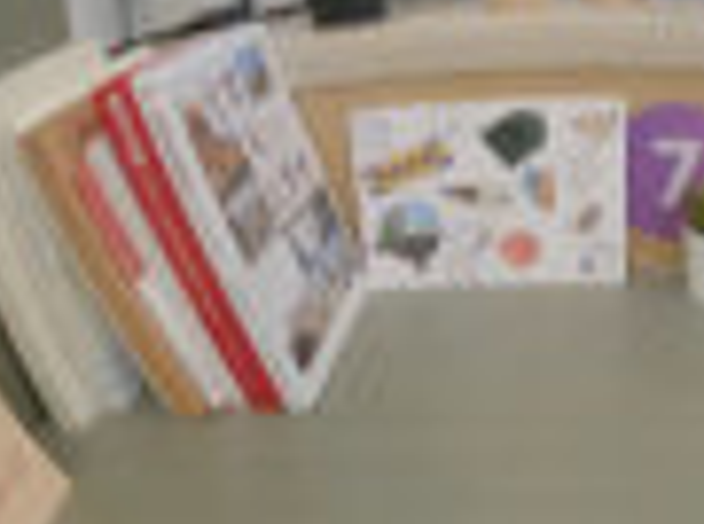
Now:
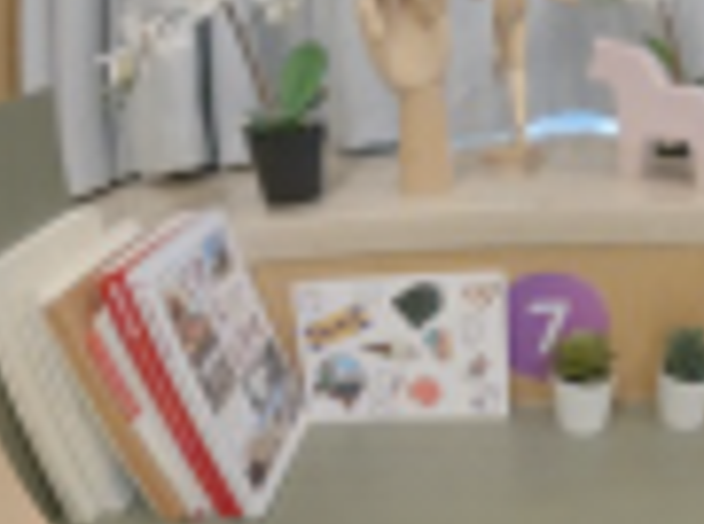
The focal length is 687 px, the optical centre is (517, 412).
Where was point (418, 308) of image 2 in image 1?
[514, 142]
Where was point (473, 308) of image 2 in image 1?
[585, 143]
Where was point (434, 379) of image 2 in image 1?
[531, 233]
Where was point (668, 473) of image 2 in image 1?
out of view
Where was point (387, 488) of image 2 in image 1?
[478, 369]
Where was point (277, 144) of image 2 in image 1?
out of view
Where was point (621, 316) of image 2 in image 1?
out of view
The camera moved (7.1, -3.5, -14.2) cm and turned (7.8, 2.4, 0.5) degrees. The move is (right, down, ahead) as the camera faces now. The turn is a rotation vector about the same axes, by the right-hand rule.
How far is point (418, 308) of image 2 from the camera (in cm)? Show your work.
In image 1: (514, 142)
Lens distortion: too large to triangulate
Estimated depth ≈ 65.7 cm
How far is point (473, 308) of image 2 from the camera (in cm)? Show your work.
In image 1: (585, 143)
Lens distortion: too large to triangulate
Estimated depth ≈ 65.8 cm
